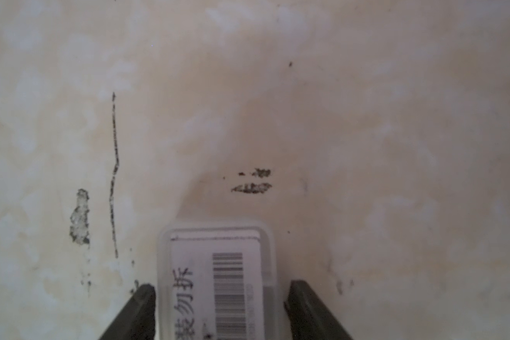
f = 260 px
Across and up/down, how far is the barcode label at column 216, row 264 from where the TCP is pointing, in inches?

0.1 inches to the left, 0.7 inches up

